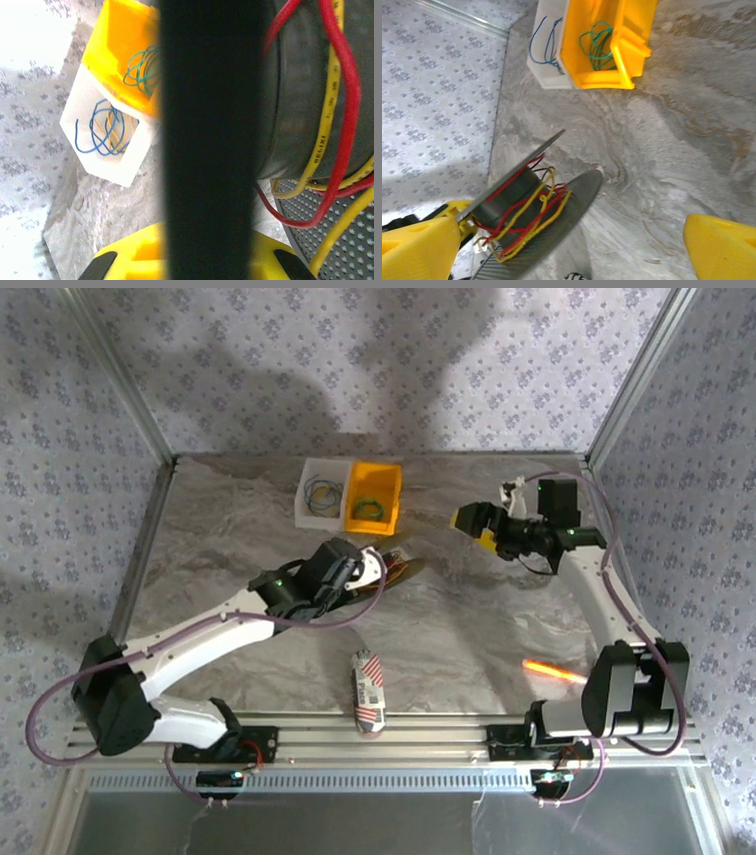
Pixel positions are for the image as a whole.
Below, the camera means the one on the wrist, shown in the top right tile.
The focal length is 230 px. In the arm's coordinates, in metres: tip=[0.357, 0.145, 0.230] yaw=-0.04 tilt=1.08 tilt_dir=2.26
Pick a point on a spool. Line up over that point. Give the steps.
Spool: pixel (508, 201)
Spot straight below the gripper: (742, 211)
Error right in the image ≈ -0.134 m
Error up in the image ≈ 0.013 m
Image right, in the arm's axes = (cos(yaw), sin(yaw)) = (cos(-0.04), sin(-0.04)) = (0.999, -0.040)
Image up, in the arm's axes = (-sin(yaw), cos(yaw)) = (0.040, 0.999)
Move = error right × image right + error up × image up = -0.134 × (0.999, -0.040) + 0.013 × (0.040, 0.999) = (-0.133, 0.018) m
New position = tip + move = (0.357, 0.145) + (-0.133, 0.018) = (0.224, 0.163) m
Distance to move = √((-0.133)² + 0.018²) = 0.134 m
Lined up before moving (within 0.02 m)? 0.134 ≥ 0.02, so no
